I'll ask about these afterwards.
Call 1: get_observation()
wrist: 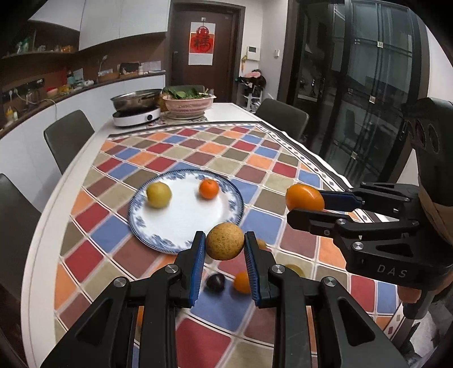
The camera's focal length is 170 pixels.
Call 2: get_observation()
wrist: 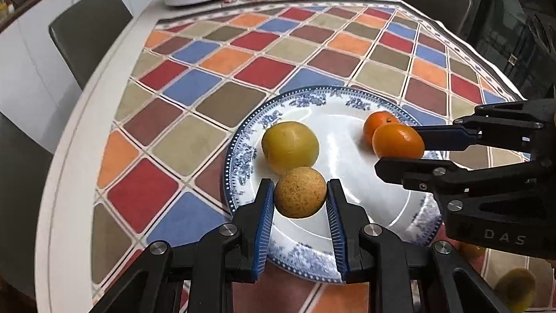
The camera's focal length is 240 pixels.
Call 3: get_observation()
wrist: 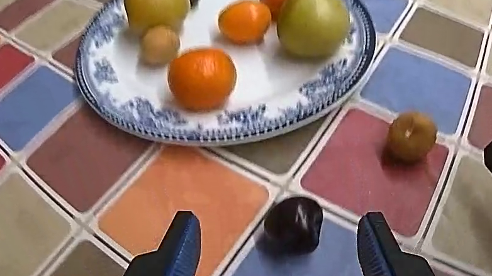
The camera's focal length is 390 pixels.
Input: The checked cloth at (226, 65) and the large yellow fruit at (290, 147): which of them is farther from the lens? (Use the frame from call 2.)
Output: I think the checked cloth.
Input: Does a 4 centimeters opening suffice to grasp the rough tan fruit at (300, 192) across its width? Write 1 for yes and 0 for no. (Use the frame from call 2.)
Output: 1
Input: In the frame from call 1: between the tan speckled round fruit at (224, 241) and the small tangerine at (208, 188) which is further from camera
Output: The small tangerine lies farther out.
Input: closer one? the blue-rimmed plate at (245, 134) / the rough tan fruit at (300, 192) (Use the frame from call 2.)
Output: I'd say the rough tan fruit.
